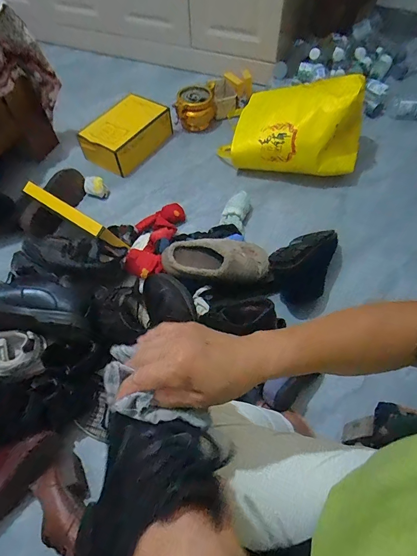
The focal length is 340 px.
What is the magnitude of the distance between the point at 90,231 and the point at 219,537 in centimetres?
72.9

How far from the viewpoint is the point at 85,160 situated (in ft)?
3.853

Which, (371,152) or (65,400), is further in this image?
(371,152)

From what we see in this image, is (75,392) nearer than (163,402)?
No

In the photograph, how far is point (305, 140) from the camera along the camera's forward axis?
968 millimetres

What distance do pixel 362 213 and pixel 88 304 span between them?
877mm

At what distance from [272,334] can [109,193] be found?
3.089ft

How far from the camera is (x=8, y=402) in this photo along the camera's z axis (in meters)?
0.640

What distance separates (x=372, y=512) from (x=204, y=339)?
0.623ft

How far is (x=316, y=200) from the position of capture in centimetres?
110.0

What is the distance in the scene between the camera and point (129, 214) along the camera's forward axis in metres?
1.153

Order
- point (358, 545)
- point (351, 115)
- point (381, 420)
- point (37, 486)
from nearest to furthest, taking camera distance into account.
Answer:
point (358, 545), point (381, 420), point (37, 486), point (351, 115)

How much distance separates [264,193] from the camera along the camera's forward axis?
1152mm

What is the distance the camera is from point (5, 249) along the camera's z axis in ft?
3.431

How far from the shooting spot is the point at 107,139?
1.153 m

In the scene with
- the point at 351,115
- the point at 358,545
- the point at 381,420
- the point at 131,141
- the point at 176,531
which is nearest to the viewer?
the point at 176,531

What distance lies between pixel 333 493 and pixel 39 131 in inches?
51.46

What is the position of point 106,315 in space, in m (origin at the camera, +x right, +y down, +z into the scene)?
(-0.221, 0.080, 0.741)

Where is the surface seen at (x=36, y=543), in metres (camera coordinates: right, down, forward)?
(-0.322, 0.496, 0.639)

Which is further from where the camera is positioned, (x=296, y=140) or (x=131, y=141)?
(x=131, y=141)

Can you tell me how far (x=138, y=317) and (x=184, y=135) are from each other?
79.0 centimetres

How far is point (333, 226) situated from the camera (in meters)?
1.118

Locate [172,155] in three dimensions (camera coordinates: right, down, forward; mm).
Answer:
(-128, -436, 1213)
